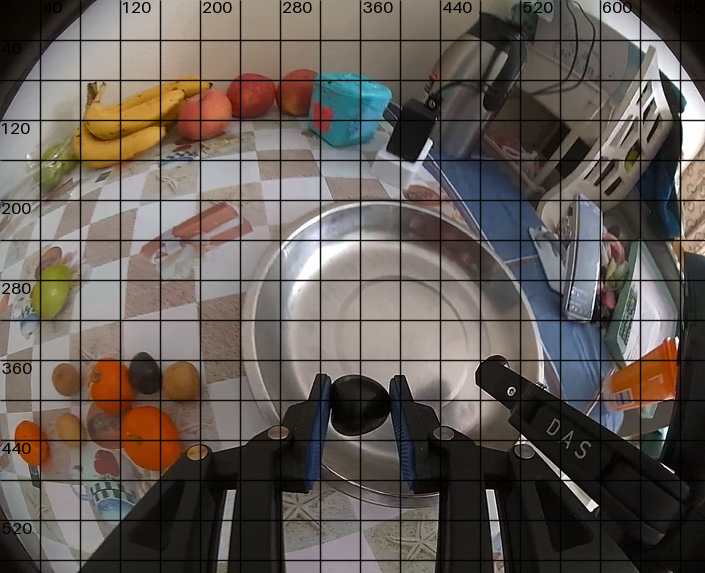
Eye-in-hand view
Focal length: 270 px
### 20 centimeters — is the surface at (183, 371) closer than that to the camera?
Yes

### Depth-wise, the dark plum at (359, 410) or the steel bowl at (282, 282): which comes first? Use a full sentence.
Looking at the dark plum at (359, 410) and the steel bowl at (282, 282), what sits nearer the lens is the dark plum.

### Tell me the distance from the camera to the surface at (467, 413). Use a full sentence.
The photo places the surface at (467, 413) at a depth of 18.8 centimeters.

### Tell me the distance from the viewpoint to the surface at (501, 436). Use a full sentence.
The distance from the camera to the surface at (501, 436) is 16.6 centimeters.

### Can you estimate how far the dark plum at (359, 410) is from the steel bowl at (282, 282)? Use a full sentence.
The distance of the steel bowl at (282, 282) from the dark plum at (359, 410) is about 10.5 centimeters.

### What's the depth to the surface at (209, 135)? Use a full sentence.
Measured from the camera, the surface at (209, 135) is 24.5 centimeters away.

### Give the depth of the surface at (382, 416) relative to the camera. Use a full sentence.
In camera coordinates, the surface at (382, 416) has a depth of 11.4 centimeters.

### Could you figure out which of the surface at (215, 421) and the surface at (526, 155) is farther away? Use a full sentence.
For the surface at (215, 421) versus the surface at (526, 155), the deeper object is the surface at (526, 155).

